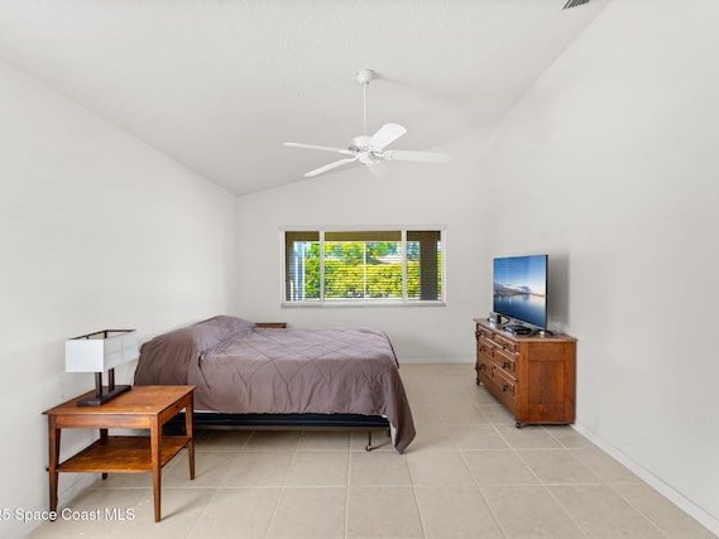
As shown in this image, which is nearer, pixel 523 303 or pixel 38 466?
pixel 38 466

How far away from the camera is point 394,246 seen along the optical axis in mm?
5348

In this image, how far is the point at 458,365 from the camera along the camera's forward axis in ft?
16.6

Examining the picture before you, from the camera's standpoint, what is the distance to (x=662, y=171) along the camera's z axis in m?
2.14

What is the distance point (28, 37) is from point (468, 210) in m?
4.71

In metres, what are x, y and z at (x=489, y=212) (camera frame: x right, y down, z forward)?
(1.89, -0.82, 5.05)

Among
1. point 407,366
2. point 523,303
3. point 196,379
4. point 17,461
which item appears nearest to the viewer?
point 17,461

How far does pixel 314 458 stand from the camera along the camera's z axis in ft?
8.73

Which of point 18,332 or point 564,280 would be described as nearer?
point 18,332

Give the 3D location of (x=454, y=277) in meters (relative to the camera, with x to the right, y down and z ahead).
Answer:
(1.41, 0.11, 5.18)

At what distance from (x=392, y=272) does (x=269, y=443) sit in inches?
121

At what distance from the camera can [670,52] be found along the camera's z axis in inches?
81.7

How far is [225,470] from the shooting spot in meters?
2.53

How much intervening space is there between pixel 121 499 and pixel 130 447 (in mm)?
296

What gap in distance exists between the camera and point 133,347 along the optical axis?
2.32 meters

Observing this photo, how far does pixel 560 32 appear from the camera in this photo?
278 cm

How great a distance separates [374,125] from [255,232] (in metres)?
2.57

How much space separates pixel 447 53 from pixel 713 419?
2826 mm

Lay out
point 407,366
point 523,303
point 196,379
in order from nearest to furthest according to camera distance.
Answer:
point 196,379 → point 523,303 → point 407,366

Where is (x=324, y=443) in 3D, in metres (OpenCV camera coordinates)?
(-0.29, 1.43, 2.89)

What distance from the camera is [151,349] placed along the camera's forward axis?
9.62 ft

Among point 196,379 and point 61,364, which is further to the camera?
point 196,379

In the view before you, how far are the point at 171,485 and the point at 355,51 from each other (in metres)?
3.13
